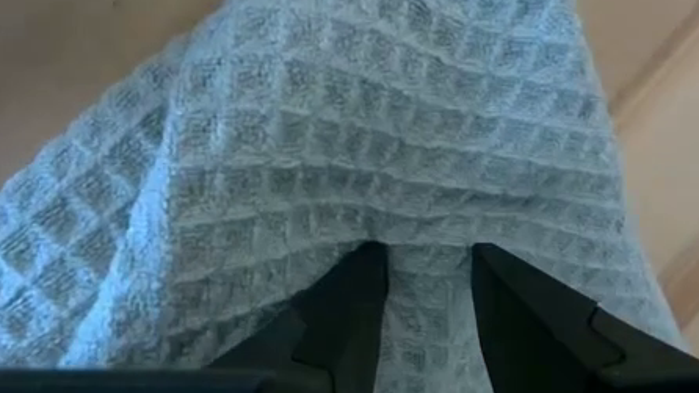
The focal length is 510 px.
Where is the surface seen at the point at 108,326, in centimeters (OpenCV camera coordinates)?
(-3.7, 2.0, 8.0)

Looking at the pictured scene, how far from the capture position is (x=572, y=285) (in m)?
0.116

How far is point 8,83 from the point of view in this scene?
84 millimetres

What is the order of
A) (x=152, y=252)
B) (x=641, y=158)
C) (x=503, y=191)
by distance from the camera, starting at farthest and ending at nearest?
(x=641, y=158), (x=503, y=191), (x=152, y=252)

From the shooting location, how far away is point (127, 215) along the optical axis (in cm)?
8.5

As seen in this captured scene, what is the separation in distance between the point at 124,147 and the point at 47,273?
0.023 metres

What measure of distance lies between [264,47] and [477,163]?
0.050m

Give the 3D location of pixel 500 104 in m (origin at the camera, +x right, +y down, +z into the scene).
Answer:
(0.032, -0.019, 0.104)

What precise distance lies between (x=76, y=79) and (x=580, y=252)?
0.357ft

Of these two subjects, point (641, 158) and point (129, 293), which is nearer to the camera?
point (129, 293)

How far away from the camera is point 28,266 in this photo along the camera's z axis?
83 mm

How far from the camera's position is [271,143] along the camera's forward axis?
0.279ft

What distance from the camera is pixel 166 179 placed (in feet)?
0.262

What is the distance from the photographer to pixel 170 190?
0.261ft

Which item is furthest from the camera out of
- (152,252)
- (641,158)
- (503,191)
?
(641,158)

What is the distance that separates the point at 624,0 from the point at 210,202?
11.1cm

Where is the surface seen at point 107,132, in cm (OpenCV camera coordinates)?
(-3.9, -1.1, 8.4)

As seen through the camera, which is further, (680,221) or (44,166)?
(680,221)

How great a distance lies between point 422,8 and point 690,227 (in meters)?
0.114

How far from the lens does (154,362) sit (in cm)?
8.1

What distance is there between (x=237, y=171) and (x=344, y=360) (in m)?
0.036

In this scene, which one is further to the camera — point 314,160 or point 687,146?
point 687,146

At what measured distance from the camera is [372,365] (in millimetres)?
88
